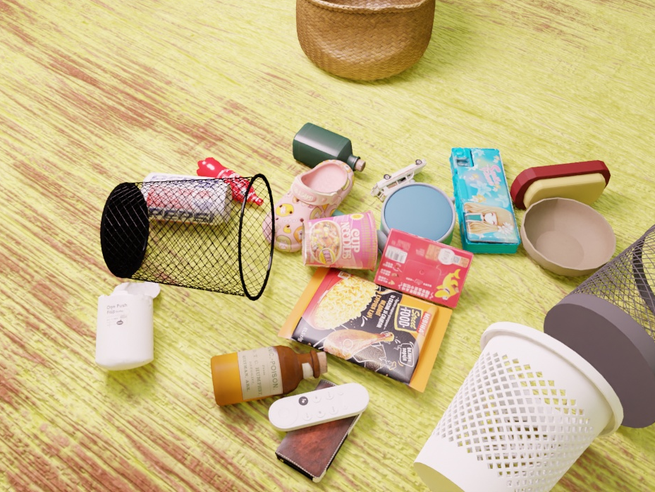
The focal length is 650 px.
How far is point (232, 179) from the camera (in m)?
1.098
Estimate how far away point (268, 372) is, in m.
0.852
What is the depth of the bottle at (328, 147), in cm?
116.3
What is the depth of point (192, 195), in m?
1.027
